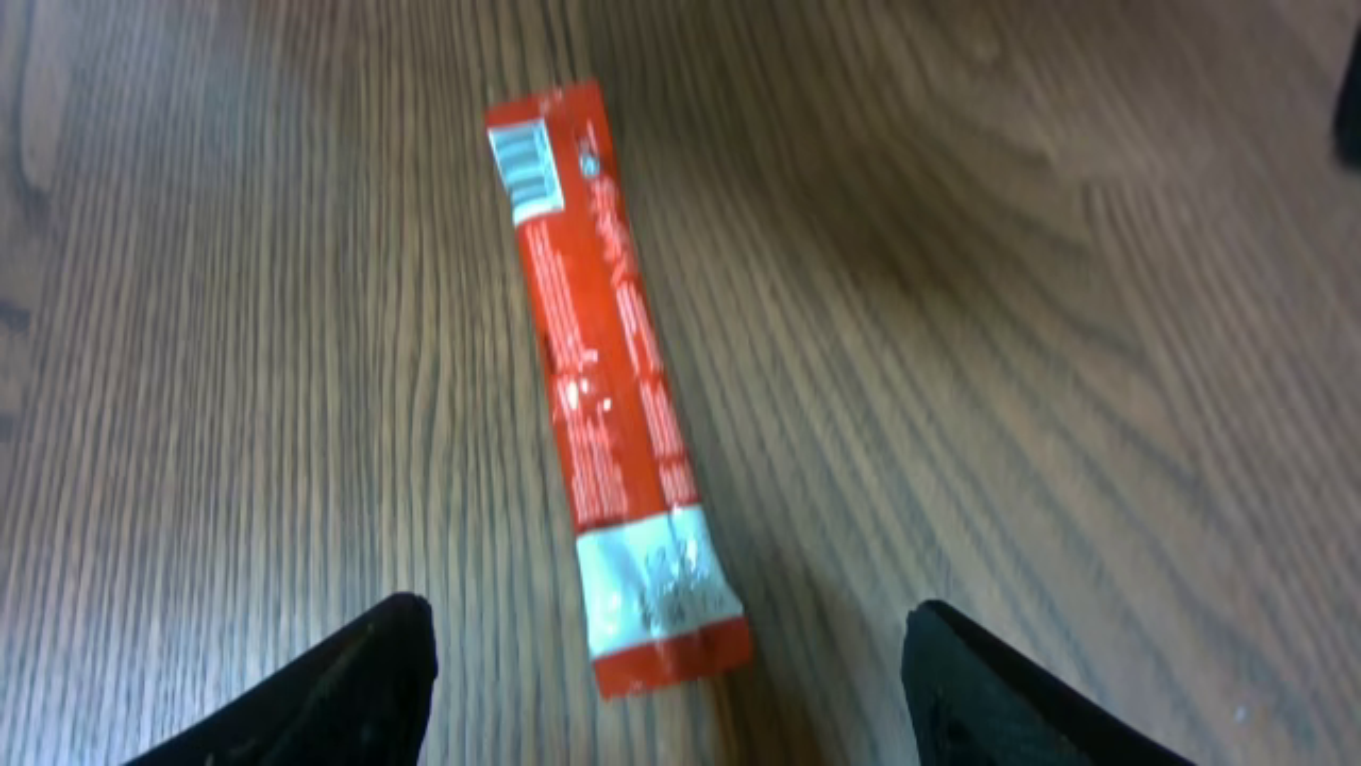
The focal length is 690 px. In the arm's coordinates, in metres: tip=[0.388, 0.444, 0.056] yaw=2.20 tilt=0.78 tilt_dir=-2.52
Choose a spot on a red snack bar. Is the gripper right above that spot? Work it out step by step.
Red snack bar: at (668, 637)
Going straight down, the gripper lands at: (673, 633)
Offset right in the image ≈ -0.001 m
Offset up in the image ≈ -0.001 m
Image right, in the arm's axes = (cos(yaw), sin(yaw)) = (cos(2.20), sin(2.20)) = (-0.589, 0.808)
Image up, in the arm's axes = (-sin(yaw), cos(yaw)) = (-0.808, -0.589)
Move = offset right * image right + offset up * image up = -0.001 * (-0.589, 0.808) + (-0.001) * (-0.808, -0.589) = (0.001, 0.000) m
Goal = tip + move = (0.388, 0.444) + (0.001, 0.000) = (0.389, 0.444) m
Distance to move = sqrt(0.001^2 + 0.000^2) = 0.001 m
Lined up (within 0.02 m)? 0.001 < 0.02, so yes
